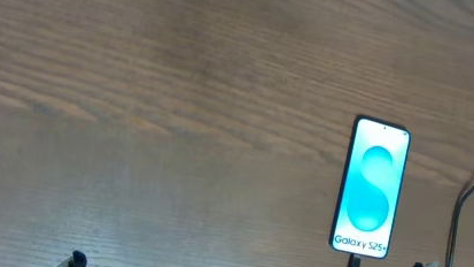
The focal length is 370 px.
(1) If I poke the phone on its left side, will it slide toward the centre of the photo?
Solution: no
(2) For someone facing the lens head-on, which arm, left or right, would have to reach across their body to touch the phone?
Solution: right
